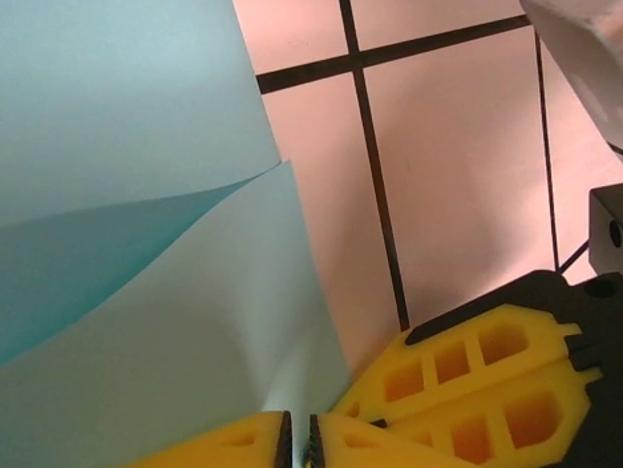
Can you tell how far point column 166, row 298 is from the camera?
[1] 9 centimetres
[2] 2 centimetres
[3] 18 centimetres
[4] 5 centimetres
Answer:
1
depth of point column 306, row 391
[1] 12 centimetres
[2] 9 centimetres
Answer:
1
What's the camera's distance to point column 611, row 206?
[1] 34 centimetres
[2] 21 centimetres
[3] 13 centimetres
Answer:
3
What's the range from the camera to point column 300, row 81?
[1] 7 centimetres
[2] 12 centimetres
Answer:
2
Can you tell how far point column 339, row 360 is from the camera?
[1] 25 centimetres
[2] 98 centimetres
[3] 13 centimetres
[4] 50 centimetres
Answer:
3
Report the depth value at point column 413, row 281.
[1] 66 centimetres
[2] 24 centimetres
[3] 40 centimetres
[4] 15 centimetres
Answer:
4
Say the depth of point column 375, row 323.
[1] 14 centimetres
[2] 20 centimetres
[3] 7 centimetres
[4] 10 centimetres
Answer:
1
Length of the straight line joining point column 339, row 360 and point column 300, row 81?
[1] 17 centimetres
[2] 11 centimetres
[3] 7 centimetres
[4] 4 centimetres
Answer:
3
